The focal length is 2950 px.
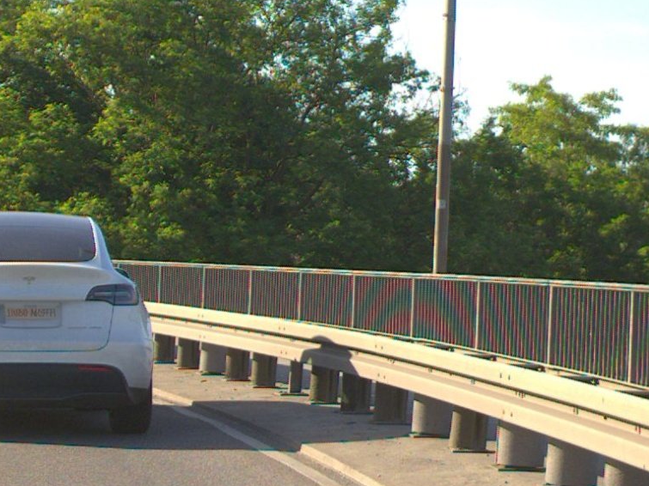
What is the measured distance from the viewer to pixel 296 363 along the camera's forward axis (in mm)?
26139

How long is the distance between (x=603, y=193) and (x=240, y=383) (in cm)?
4172

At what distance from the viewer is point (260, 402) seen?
23892 millimetres

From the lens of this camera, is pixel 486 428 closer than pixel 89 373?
Yes

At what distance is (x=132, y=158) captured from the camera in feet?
206

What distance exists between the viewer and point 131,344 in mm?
20290

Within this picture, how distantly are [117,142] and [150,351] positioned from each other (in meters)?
41.8

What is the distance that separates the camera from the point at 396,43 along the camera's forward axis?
61959mm

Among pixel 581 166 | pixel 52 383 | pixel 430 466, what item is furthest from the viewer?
pixel 581 166

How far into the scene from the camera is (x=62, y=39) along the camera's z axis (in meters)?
60.5

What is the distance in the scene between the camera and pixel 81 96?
215ft

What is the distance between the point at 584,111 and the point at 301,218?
1689 centimetres

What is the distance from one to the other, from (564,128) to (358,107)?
47.8 ft

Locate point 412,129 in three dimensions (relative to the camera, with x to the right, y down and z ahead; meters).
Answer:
(1.80, -2.34, 60.75)

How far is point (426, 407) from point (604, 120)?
193ft

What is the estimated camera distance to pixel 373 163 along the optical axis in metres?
60.2

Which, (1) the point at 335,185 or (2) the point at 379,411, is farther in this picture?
(1) the point at 335,185

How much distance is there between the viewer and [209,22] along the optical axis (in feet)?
201

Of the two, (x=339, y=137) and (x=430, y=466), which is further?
(x=339, y=137)

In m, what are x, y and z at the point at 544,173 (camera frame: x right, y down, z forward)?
(5.05, -1.58, 67.74)

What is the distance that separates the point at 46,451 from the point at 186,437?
143 centimetres

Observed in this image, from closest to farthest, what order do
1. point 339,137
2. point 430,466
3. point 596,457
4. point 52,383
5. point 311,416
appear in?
point 596,457, point 430,466, point 52,383, point 311,416, point 339,137

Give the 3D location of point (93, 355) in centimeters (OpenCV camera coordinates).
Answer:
(-158, 76, 2014)
